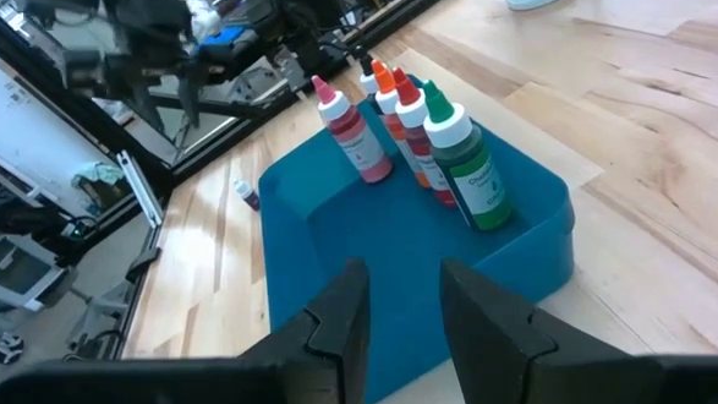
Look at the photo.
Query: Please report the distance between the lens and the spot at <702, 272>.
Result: Estimated at 20.2 cm.
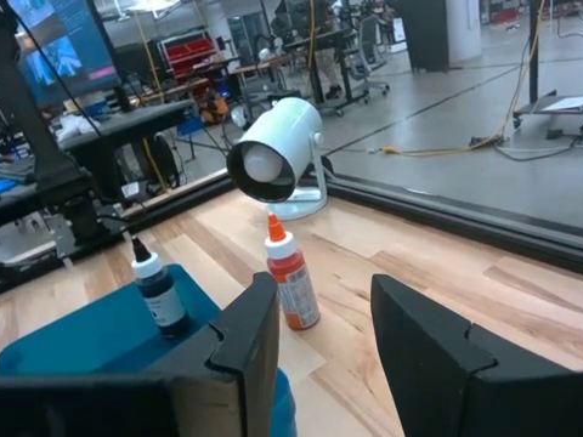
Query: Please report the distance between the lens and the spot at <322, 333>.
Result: Estimated at 38.2 cm.
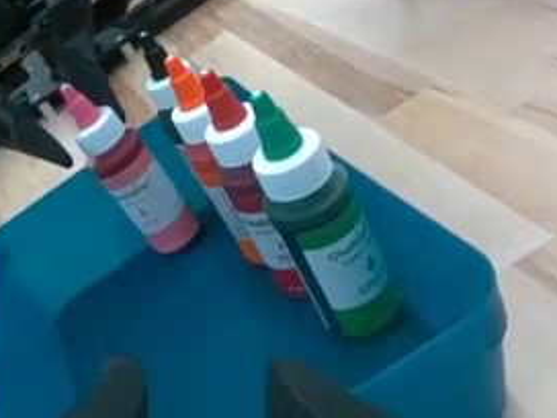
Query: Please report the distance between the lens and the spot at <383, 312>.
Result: Estimated at 29.0 cm.
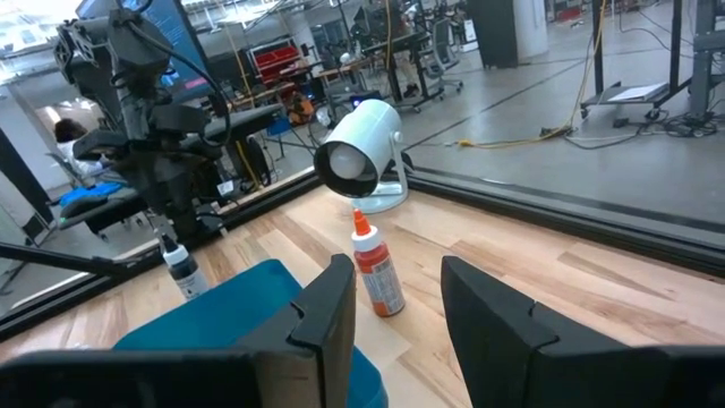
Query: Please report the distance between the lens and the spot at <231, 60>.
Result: Estimated at 383.5 cm.
